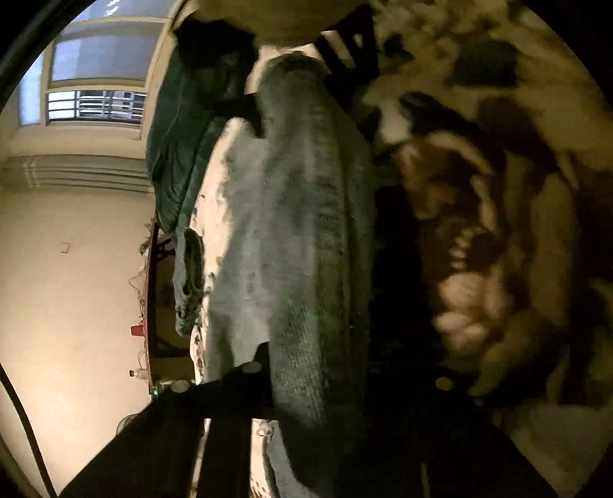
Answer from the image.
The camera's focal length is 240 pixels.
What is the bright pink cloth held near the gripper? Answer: The cloth near the gripper is greyish, not bright pink.
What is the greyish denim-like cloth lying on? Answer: A floral-patterned fabric surface
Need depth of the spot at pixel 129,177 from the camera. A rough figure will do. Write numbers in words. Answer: One hundred fifty-two centimetres.
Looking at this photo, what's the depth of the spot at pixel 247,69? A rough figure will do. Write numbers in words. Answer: Forty-six centimetres.
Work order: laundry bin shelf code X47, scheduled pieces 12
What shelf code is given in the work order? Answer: X47
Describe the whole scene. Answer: A black gripper is close to a greyish denim-like cloth lying on a floral-patterned surface in an indoor room. The view is tilted, with a pale wall, a window and some small items on a piece of furniture in the background. A dark piece of fabric lies further back.
